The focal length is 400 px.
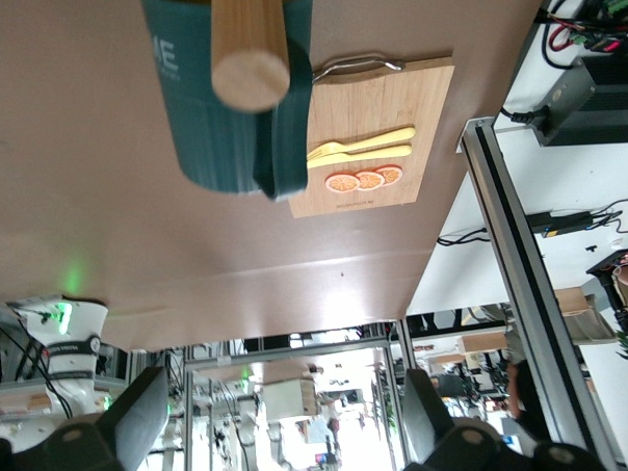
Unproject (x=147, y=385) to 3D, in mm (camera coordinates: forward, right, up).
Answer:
(133, -56, -50)

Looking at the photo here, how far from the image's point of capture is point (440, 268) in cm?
121.9

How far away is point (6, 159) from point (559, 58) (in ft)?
2.528

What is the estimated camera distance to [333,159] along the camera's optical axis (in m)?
0.620

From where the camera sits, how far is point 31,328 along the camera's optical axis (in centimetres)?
106.4

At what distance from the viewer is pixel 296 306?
1.392 m

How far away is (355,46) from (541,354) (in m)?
0.417

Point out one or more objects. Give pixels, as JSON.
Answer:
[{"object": "cup", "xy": [219, 110]}]

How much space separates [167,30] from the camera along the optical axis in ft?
0.524

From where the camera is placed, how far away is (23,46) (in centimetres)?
41.6

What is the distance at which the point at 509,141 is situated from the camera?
673 millimetres

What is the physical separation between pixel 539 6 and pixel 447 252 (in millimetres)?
724

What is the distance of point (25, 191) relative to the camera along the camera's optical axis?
63.7 cm

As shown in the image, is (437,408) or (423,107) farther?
(423,107)

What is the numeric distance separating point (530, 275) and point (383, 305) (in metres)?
1.020

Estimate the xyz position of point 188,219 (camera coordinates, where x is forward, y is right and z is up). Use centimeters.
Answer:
(77.4, -24.1, 3.0)

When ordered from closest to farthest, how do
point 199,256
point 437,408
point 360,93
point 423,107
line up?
point 437,408 → point 360,93 → point 423,107 → point 199,256

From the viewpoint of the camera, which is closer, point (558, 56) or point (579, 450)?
point (579, 450)
